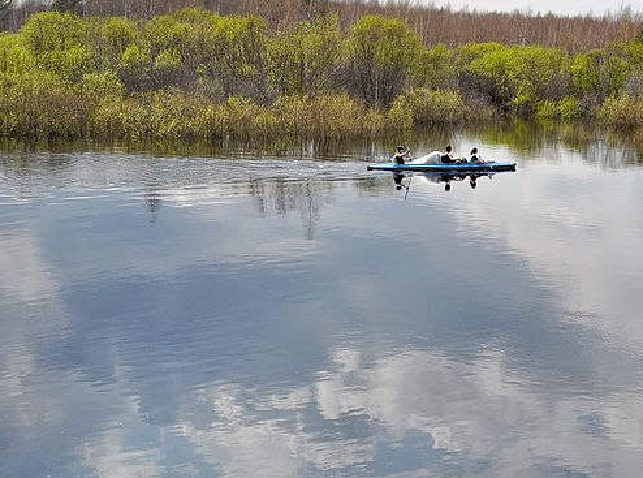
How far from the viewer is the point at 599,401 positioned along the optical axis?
13.8 metres

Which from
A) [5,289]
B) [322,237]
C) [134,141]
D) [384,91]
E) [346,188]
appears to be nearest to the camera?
[5,289]

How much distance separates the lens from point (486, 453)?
39.5ft

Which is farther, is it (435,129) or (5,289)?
(435,129)

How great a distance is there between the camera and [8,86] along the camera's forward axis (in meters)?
52.7

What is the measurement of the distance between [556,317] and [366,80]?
56.2m

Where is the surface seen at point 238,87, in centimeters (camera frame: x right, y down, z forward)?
(-598, -1101, 6342)

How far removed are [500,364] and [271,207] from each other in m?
15.8

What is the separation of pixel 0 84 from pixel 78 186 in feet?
78.1

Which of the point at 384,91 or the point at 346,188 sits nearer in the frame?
the point at 346,188

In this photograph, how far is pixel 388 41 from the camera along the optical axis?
71.6 meters

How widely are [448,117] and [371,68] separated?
300 inches

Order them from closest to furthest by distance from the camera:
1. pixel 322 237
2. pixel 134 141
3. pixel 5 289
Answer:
pixel 5 289
pixel 322 237
pixel 134 141

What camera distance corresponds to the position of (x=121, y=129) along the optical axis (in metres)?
52.1

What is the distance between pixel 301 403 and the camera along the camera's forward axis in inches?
540

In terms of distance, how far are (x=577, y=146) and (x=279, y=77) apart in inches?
871

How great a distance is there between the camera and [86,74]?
63.4 metres

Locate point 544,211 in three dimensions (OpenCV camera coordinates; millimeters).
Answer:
(7876, -967, 30147)

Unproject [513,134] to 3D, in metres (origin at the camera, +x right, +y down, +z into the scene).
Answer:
(14.06, -7.63, 62.63)

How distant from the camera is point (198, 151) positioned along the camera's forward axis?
4481 centimetres

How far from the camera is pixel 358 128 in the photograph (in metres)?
55.5

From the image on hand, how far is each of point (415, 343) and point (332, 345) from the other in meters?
1.59
